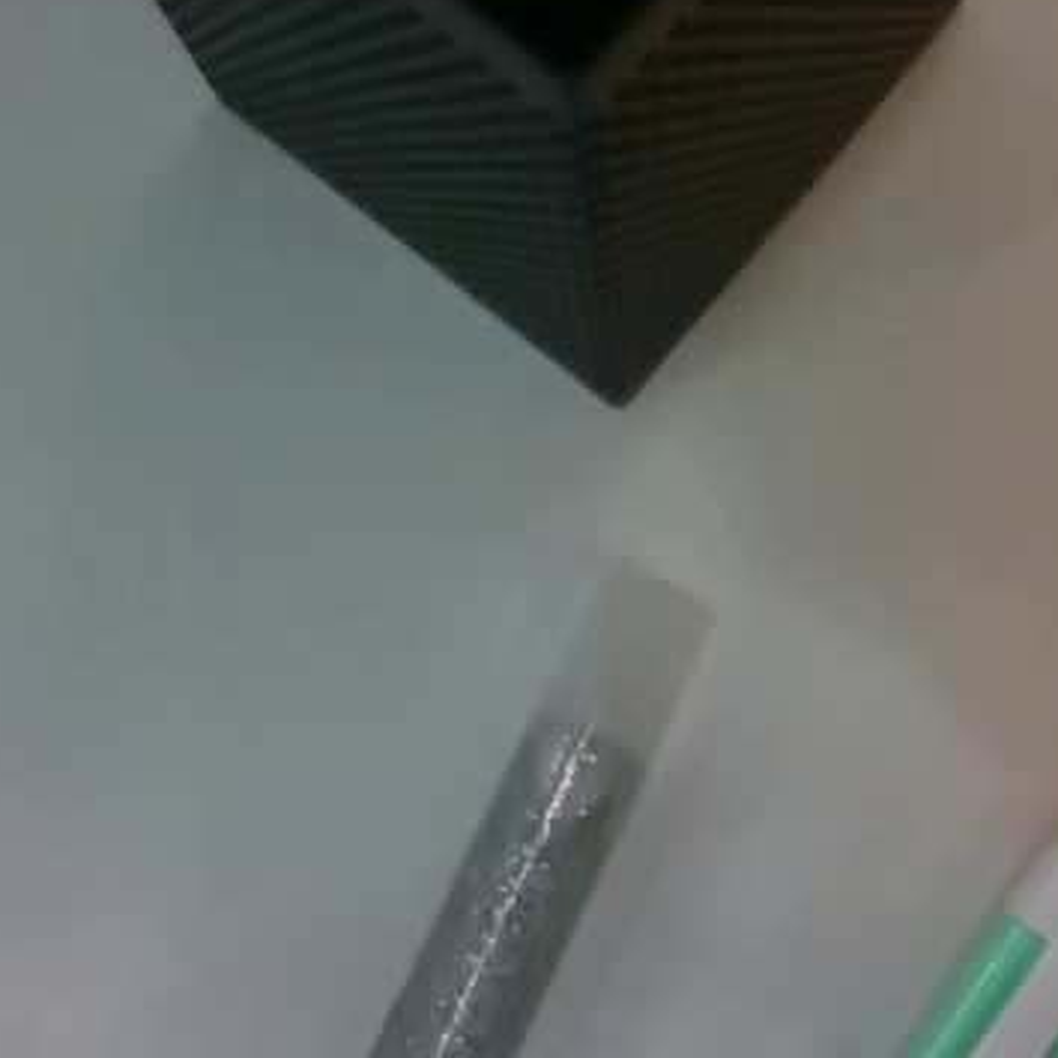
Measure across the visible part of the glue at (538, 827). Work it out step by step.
Real size ≈ 1.5 cm
Opposite edges: (492, 806), (608, 859)
Apparent size = √((608 - 492)² + (859 - 806)²) = 128 px
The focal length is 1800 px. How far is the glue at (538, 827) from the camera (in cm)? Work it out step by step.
Distance = focal length · real size / apparent size = 1800 · 1.5 / 128 = 21.1 cm
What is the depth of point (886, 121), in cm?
23.3
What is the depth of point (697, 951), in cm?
21.2
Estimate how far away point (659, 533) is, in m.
0.224
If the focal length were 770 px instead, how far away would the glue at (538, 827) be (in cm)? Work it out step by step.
Distance = focal length · real size / apparent size = 770 · 1.5 / 128 = 9.0 cm
